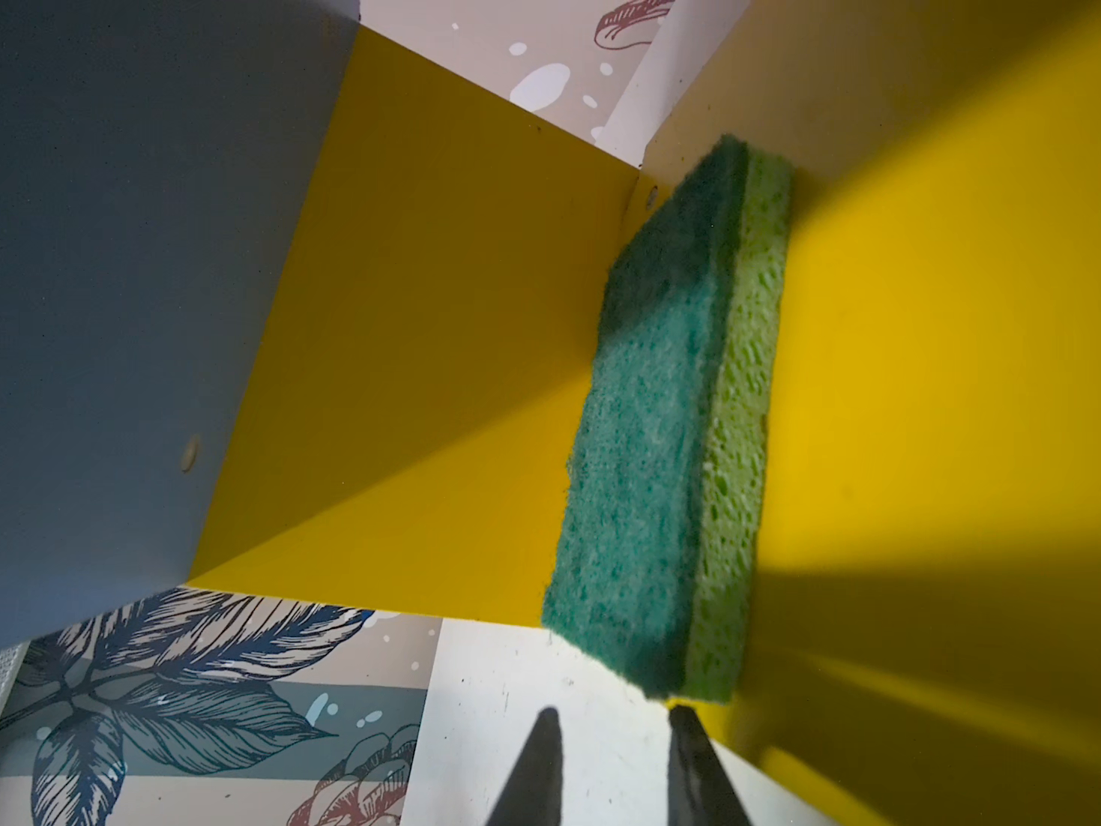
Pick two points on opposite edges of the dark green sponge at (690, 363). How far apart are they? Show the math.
Actual size: about 11.3 cm
Edge pixels: (633, 684), (731, 136)
Apparent size = sqrt((731 - 633)^2 + (684 - 136)^2) = 557 px
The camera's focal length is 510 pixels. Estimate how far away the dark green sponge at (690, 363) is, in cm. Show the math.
Distance from the camera = focal length * actual size / apparent size = 510 * 11.3 / 557 = 10.3 cm
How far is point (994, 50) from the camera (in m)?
0.08
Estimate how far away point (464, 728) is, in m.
0.34
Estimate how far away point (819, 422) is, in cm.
9.6
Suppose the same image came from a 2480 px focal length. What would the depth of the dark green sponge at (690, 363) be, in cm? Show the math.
Distance from the camera = focal length * actual size / apparent size = 2480 * 11.3 / 557 = 50.3 cm
